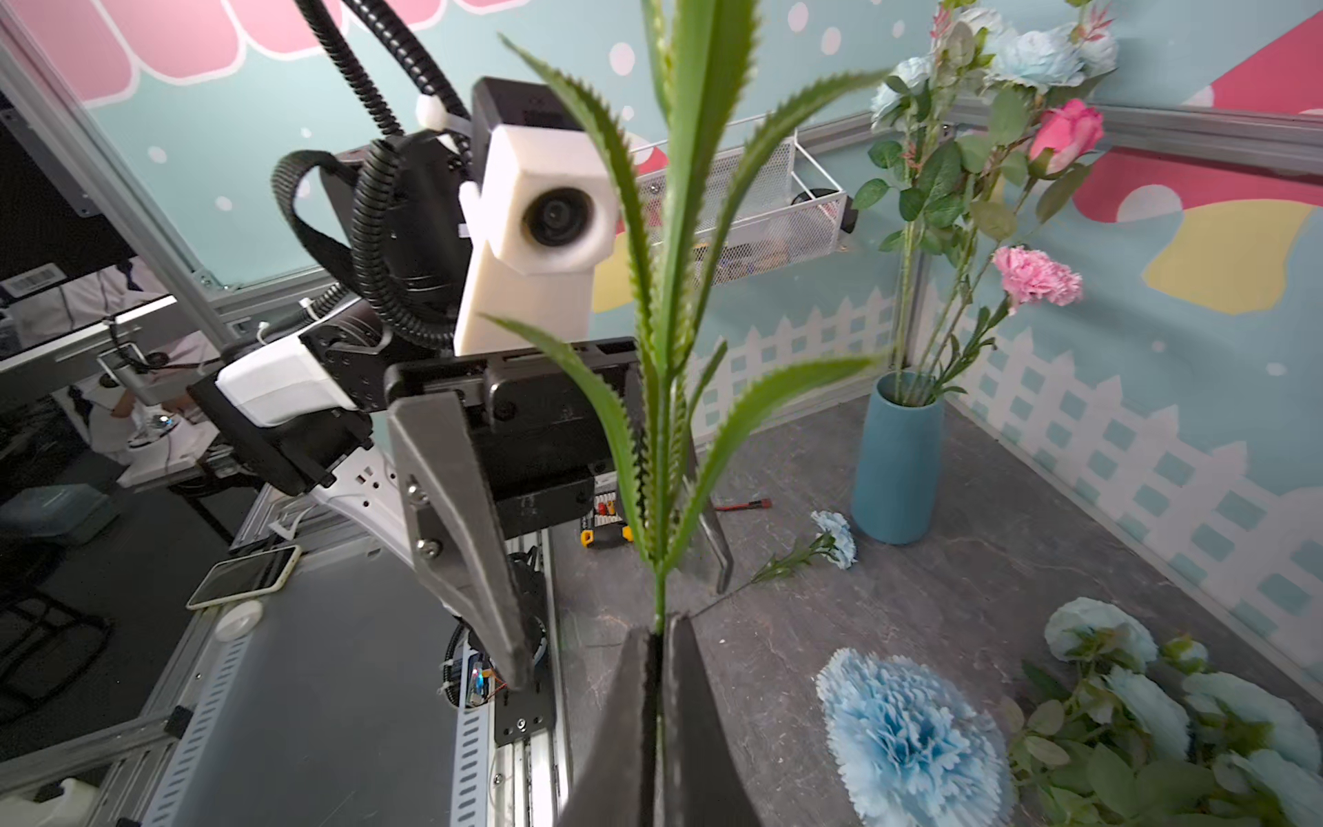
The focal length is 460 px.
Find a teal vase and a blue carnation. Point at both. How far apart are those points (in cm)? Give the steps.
Teal vase: at (898, 472), depth ≈ 55.9 cm
Blue carnation: at (920, 750), depth ≈ 18.0 cm
Gap across the image ≈ 20.0 cm
Depth gap = 55.9 − 18.0 = 37.9 cm
Distance = √(gap across the image² + depth gap²) = √(20.0² + 37.9²) = 42.9 cm
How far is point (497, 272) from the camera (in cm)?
15.0
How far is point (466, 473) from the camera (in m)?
0.135
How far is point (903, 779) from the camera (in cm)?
17.7
